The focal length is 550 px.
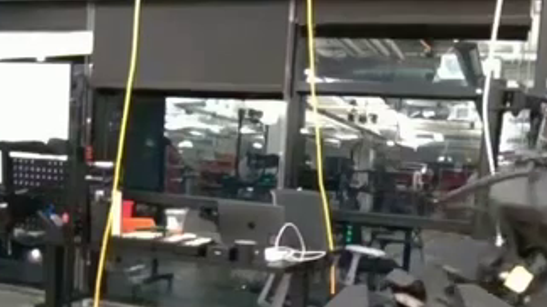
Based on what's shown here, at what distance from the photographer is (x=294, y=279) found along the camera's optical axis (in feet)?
7.759

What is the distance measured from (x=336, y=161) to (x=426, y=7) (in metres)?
1.070

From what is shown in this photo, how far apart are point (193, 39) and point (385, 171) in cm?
144.5

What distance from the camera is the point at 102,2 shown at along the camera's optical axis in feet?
12.501

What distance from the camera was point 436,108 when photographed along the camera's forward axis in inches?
130.48

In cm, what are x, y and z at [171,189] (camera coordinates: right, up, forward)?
(-65.3, -24.6, 371.9)

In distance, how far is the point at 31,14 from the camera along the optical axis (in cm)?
399.7

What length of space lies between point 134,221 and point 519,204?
7.378 feet

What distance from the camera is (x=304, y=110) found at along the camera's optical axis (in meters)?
3.452

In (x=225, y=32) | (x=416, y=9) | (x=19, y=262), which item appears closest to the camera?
(x=416, y=9)

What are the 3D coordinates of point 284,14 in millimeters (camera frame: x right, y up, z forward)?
(80, 820, 3374)

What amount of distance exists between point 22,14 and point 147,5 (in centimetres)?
92.4

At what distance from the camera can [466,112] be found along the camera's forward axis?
10.665ft

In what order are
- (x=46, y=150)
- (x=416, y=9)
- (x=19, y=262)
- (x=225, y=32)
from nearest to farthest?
(x=46, y=150), (x=416, y=9), (x=225, y=32), (x=19, y=262)

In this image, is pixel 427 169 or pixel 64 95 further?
pixel 64 95

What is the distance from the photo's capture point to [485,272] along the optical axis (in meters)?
0.426

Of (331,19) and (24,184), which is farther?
(331,19)

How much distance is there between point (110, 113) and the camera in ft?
12.326

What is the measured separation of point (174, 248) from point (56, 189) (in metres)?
0.528

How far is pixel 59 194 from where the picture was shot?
7.615 ft

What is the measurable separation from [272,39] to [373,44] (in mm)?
618

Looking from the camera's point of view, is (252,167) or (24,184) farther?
(252,167)

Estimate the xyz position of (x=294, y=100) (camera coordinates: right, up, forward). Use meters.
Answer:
(0.141, 0.321, 3.429)
